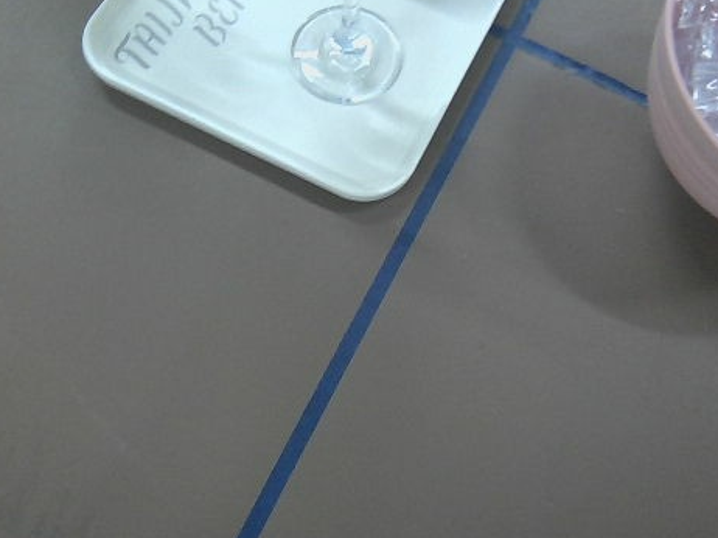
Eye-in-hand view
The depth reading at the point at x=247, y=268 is 16.5 in.
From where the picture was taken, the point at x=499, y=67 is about 18.7 in away.
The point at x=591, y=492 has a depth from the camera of 15.0 in.
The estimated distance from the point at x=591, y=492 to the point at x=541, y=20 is 12.0 in.
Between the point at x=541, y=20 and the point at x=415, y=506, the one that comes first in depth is the point at x=415, y=506.
